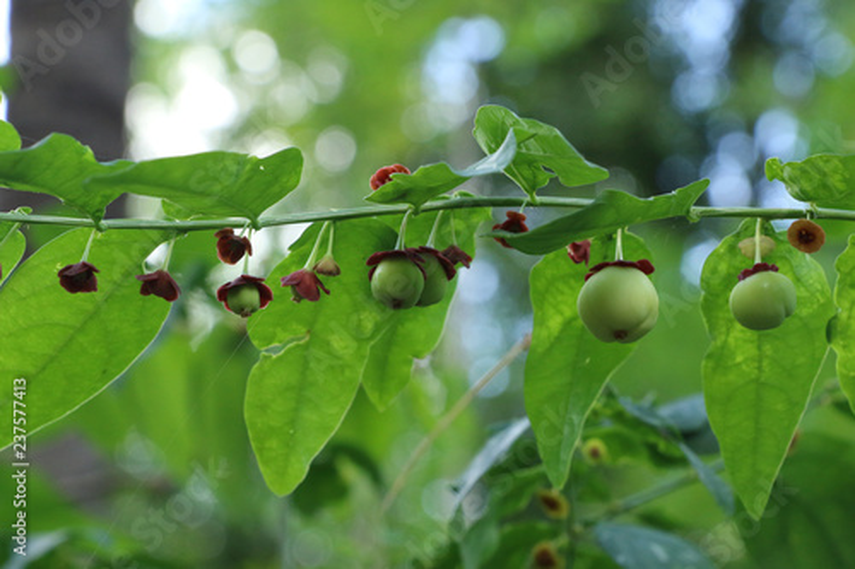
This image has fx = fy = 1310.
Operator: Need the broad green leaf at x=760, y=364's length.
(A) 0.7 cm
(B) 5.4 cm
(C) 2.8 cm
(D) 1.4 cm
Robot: B
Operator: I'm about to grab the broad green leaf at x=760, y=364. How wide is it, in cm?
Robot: 2.1 cm
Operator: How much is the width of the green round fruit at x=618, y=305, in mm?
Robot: 14 mm
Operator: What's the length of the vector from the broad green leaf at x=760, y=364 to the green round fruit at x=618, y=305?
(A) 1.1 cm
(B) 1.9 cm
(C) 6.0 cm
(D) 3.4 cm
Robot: D
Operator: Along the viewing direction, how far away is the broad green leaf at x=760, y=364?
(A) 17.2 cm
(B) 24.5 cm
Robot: B
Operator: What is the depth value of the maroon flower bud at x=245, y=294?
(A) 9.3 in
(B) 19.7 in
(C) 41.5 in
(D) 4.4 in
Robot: A
